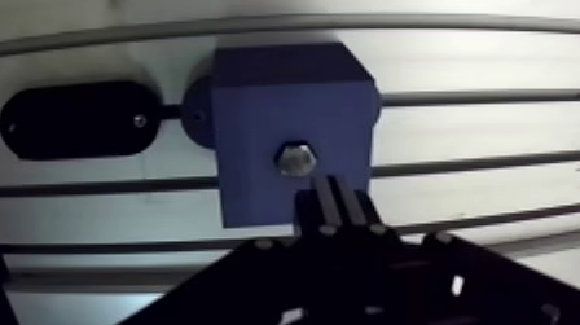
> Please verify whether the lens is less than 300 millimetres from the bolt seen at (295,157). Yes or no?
yes
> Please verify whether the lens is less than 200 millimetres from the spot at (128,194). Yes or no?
no
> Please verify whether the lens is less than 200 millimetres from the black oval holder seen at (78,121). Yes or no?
no
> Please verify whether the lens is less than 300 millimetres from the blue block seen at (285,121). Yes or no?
yes
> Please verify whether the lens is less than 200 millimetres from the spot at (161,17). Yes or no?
no
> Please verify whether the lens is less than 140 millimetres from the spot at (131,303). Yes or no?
no
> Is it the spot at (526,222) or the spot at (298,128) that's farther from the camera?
I'd go with the spot at (526,222).
